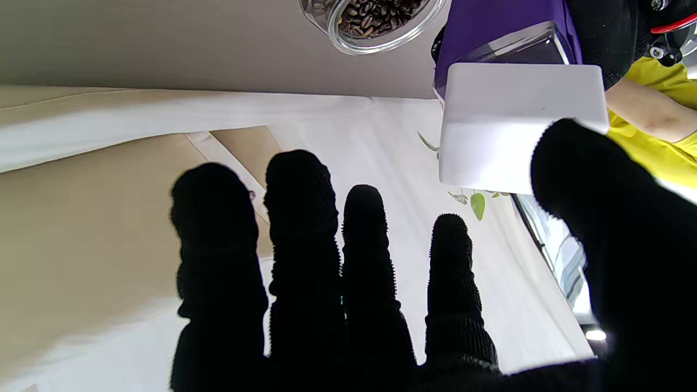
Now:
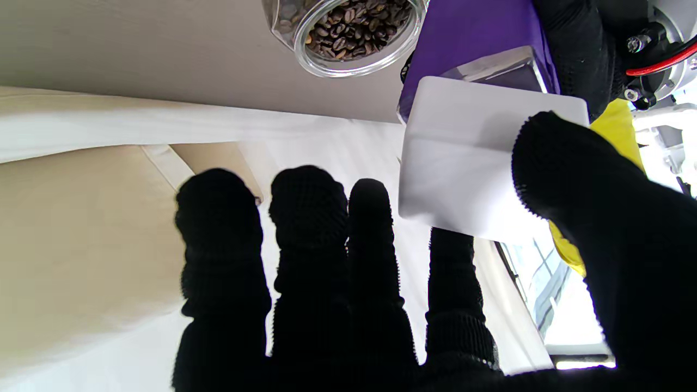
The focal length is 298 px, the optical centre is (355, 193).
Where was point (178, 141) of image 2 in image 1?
[215, 128]
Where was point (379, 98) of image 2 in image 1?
[399, 74]
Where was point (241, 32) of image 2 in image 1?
[268, 18]
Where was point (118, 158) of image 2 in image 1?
[166, 146]
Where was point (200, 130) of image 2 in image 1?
[234, 117]
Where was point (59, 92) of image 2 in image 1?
[110, 89]
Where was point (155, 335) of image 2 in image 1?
hidden
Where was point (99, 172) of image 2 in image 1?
[152, 159]
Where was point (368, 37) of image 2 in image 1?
[393, 13]
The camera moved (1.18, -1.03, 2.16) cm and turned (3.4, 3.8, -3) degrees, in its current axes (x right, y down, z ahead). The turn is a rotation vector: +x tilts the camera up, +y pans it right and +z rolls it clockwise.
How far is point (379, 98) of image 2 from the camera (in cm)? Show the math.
In image 1: (399, 74)
Lens distortion: small
Without the rotation = (399, 74) rotated by (-3.4, -3.8, 3) degrees = (384, 97)
Parallax in x = 384 - 379 = 5 px, too small to triangulate
Depth by eye: about 62.6 cm
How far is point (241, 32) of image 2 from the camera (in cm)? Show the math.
In image 1: (268, 18)
Lens distortion: small
Without the rotation = (268, 18) rotated by (-3.4, -3.8, 3) degrees = (258, 33)
Parallax in x = 258 - 241 = 17 px
Pixels from centre = 258 - 355 = -97 px
Depth = (focal length * move right - pixels from centre * move ahead) / parallax = (298 * 1.18 - (-97) * 2.16) / 17 = (351.64 - (-209.52)) / 17 = 561.16 / 17 = 33.0 cm
